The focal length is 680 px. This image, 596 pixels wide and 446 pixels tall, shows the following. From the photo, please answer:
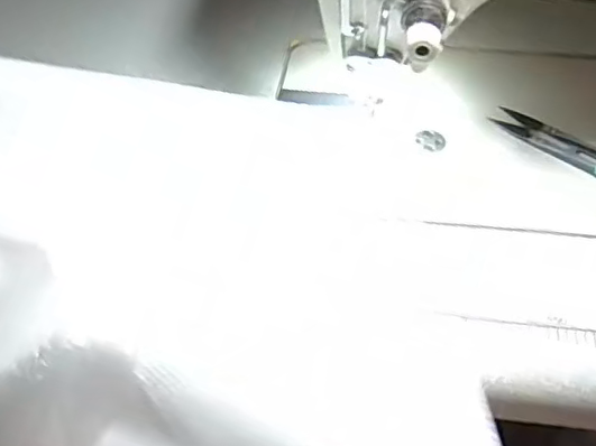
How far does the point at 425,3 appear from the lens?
0.345 metres

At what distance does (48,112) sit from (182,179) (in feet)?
0.263

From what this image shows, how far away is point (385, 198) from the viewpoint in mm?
433

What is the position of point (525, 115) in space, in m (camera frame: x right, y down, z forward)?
(0.159, -0.075, 0.466)

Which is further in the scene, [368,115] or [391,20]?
[368,115]

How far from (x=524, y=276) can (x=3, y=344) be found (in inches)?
11.21

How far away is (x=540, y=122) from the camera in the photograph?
45.9 centimetres

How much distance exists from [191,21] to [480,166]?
0.886 feet

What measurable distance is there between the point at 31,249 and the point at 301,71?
0.247 meters

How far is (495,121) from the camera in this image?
0.462m

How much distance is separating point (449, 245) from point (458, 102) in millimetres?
118

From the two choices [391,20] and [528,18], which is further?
[528,18]

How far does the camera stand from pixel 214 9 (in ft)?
1.867

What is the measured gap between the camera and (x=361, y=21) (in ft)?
1.255

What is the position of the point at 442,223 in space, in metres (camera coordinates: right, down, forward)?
(0.092, 0.000, 0.427)

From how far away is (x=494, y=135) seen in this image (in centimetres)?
45.6

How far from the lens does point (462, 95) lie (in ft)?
1.565

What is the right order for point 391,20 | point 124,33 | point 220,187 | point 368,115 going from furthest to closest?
point 124,33
point 368,115
point 220,187
point 391,20

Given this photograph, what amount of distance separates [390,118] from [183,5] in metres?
0.216

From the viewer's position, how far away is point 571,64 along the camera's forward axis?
0.498 meters

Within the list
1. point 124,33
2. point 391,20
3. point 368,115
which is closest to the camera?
point 391,20

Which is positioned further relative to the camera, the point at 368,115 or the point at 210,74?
the point at 210,74

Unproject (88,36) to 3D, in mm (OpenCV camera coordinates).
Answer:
(-162, -144, 531)
